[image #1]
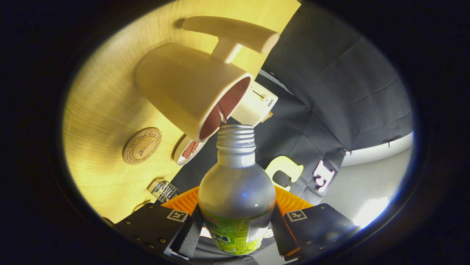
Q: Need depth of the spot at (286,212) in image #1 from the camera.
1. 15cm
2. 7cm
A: 2.
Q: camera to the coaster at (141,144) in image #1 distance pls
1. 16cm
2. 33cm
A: 1.
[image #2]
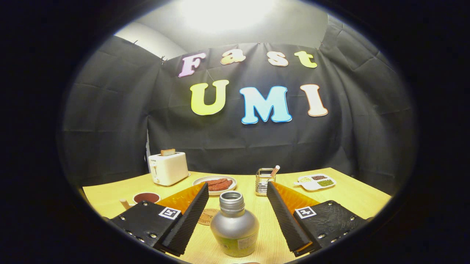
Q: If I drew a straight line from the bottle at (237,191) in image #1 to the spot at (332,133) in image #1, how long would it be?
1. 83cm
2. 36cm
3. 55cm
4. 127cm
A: 4.
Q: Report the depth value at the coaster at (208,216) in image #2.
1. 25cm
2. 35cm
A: 1.
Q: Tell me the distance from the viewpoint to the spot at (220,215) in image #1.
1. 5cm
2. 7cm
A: 2.
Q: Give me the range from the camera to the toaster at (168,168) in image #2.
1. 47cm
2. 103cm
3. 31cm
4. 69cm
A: 1.
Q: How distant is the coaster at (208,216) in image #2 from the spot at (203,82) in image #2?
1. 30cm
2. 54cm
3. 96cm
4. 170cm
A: 3.
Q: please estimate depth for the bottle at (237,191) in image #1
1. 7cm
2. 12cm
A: 1.
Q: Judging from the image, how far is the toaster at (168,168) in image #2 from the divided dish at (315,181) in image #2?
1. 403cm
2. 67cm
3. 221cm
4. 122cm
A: 2.
